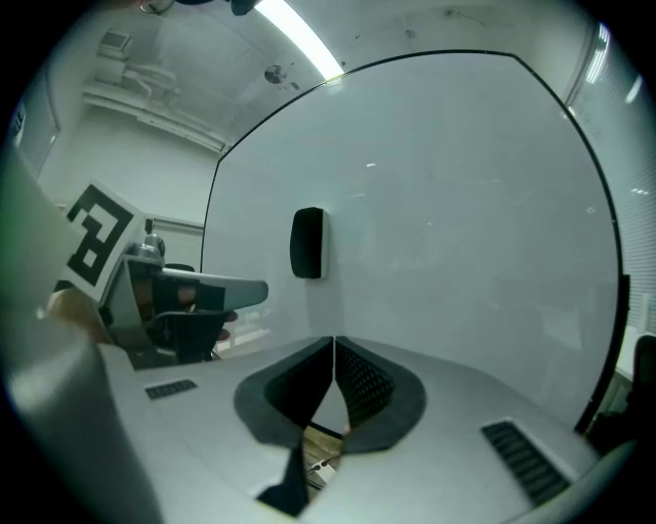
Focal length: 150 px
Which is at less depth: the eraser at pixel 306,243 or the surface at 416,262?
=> the surface at 416,262
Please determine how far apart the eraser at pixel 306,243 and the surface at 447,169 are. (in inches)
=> approximately 8.8 inches
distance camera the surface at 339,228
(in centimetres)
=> approximately 23.7 centimetres
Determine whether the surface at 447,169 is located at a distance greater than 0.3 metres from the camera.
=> no
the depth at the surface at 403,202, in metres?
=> approximately 0.193 metres
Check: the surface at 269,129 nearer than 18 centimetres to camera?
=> no
